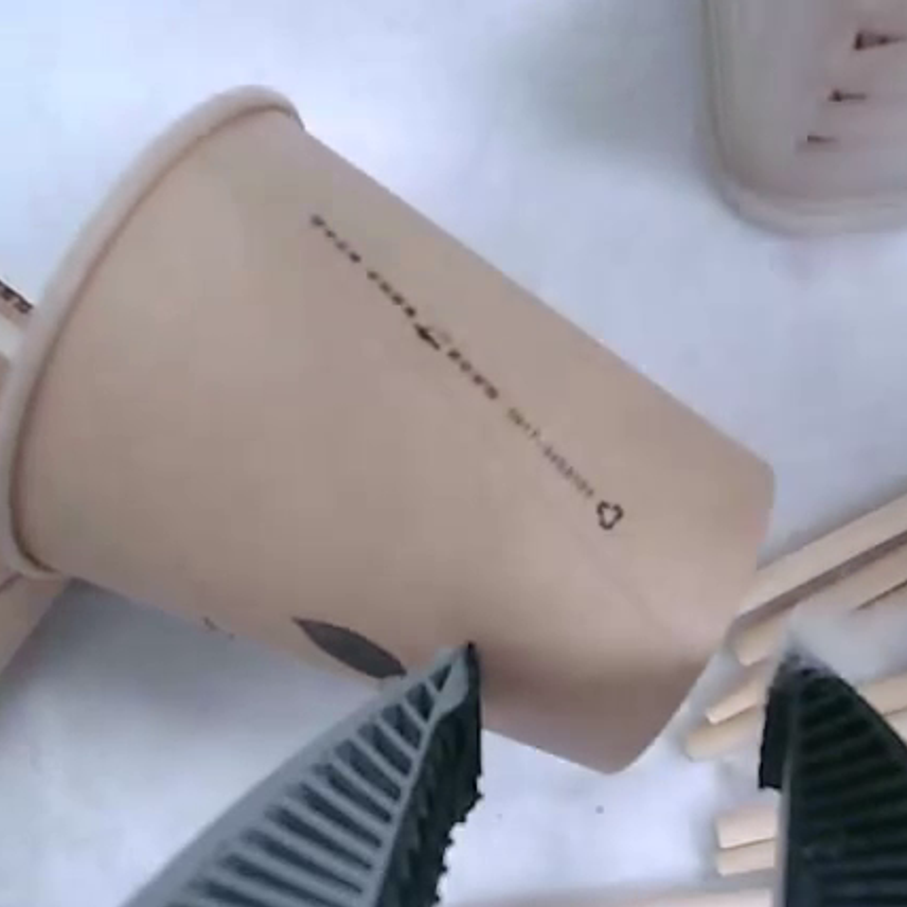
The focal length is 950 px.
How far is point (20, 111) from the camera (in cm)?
18.2
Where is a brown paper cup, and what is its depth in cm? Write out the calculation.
Location: (289, 422)
Opposite edges: (46, 296), (759, 544)
Size in pixels = √((759 - 46)² + (544 - 296)²) = 755 px
Physical size ≈ 8.9 cm
Depth = focal length · physical size / size in pixels = 950 · 8.9 / 755 = 11.2 cm
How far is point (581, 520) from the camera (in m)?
0.119
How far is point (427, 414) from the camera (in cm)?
11.4
